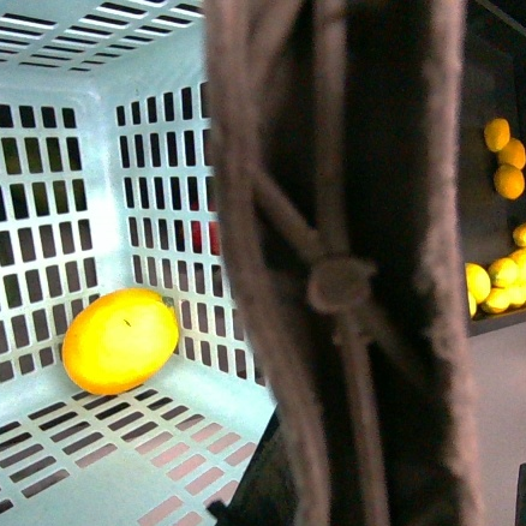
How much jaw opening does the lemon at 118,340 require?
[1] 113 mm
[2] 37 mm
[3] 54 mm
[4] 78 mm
[4]

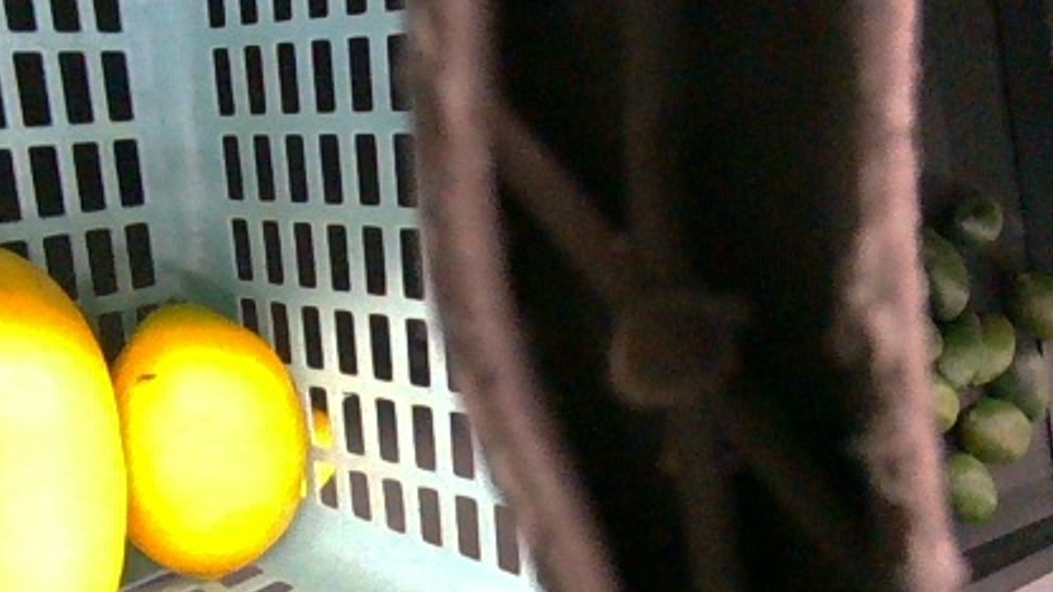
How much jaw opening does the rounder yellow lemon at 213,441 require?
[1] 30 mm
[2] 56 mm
[2]

